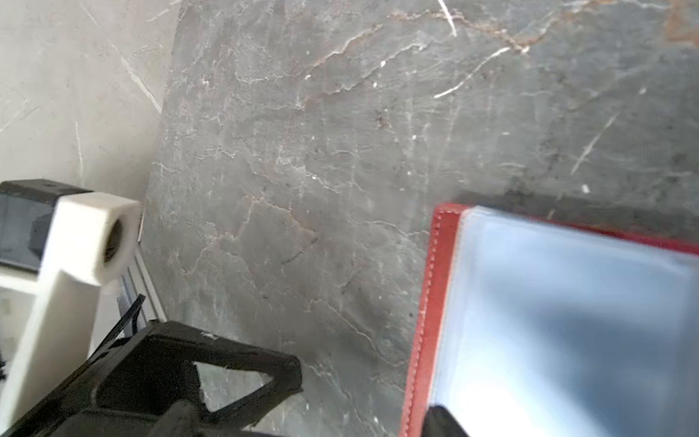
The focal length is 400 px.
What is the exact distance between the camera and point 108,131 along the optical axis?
522mm

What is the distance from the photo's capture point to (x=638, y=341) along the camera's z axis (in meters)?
0.11

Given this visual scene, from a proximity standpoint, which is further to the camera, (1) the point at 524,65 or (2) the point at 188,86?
(2) the point at 188,86

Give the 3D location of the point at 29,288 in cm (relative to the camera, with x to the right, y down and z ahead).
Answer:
(-12.1, 2.4, 14.1)

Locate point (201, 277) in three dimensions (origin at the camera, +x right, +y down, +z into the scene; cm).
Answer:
(-13.2, 4.8, 34.5)

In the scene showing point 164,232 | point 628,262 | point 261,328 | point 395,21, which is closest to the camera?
point 628,262

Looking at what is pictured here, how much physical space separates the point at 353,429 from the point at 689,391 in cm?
13.3

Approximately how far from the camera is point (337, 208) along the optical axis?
212 mm

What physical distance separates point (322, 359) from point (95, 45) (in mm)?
489

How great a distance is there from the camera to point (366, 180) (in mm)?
196

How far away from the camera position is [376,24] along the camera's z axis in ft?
0.64

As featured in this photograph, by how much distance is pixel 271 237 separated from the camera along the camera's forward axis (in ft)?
0.85

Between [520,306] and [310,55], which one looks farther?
[310,55]

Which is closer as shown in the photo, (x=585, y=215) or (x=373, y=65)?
(x=585, y=215)

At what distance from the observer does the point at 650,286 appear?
0.11m

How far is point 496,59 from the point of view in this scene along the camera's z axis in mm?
149

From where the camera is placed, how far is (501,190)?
5.77 inches

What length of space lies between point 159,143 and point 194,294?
0.21 metres

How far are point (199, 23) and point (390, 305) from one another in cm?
34.5

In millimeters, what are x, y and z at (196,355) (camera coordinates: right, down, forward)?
(-78, 65, 200)

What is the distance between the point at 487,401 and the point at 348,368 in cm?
8.5

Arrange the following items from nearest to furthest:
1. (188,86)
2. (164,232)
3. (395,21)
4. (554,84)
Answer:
(554,84), (395,21), (188,86), (164,232)

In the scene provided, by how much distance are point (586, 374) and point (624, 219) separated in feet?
0.14
